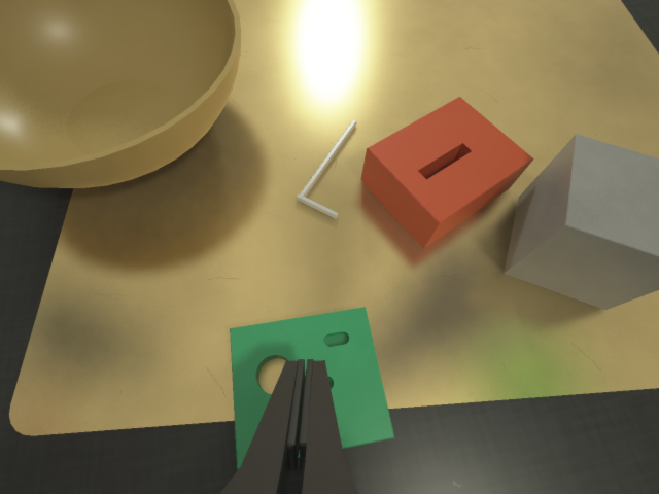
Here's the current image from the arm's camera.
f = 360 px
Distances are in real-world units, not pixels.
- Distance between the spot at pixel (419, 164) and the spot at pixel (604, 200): 8.2 centimetres
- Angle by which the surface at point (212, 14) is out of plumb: 24 degrees
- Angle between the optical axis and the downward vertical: 26 degrees
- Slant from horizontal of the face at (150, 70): 11 degrees
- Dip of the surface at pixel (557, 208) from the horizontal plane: 90 degrees
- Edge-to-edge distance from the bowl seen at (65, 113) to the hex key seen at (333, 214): 5.9 centimetres
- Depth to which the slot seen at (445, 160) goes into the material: 1.4 centimetres
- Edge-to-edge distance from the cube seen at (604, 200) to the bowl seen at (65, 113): 16.5 centimetres
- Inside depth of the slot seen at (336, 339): 0.4 centimetres
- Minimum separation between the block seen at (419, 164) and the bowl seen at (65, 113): 7.7 centimetres
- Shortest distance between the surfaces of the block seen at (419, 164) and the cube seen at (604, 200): 0.7 centimetres
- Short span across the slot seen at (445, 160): 0.7 centimetres
